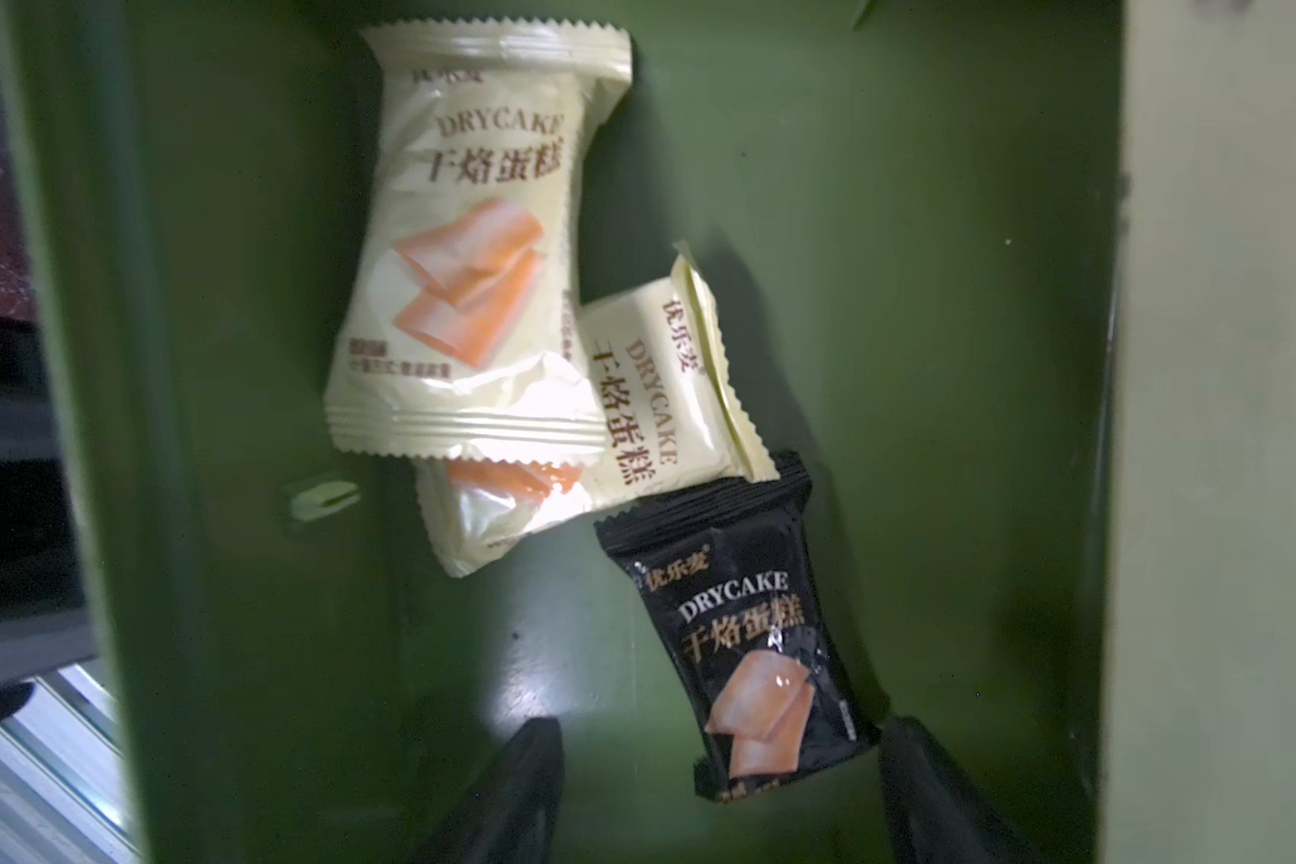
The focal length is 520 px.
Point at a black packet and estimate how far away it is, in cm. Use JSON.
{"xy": [709, 547], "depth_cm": 11.6}
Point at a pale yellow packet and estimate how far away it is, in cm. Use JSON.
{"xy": [460, 370], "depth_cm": 9.8}
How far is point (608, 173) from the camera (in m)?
0.122
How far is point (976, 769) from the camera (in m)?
0.142
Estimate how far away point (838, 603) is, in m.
0.135
